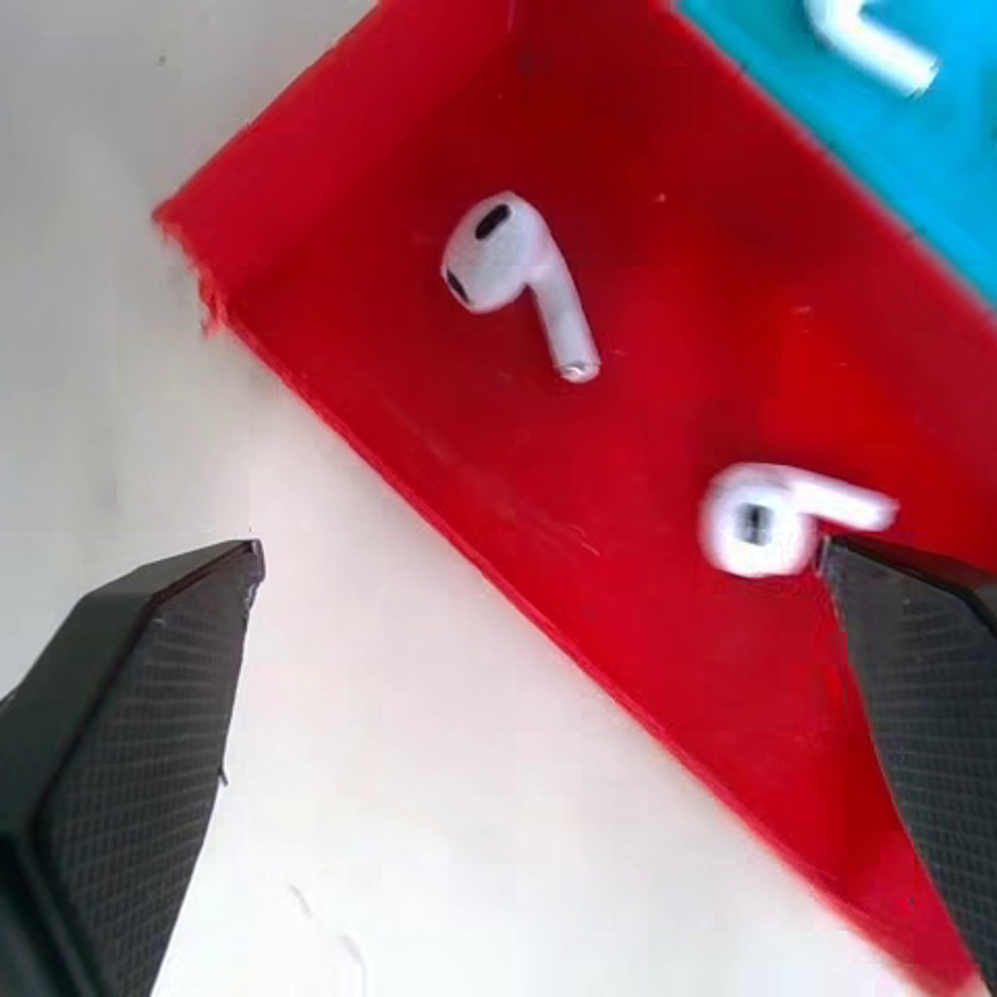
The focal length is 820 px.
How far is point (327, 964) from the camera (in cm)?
16.0
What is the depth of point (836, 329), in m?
0.176
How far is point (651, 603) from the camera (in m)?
0.169
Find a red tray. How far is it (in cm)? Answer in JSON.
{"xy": [775, 327], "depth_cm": 17.9}
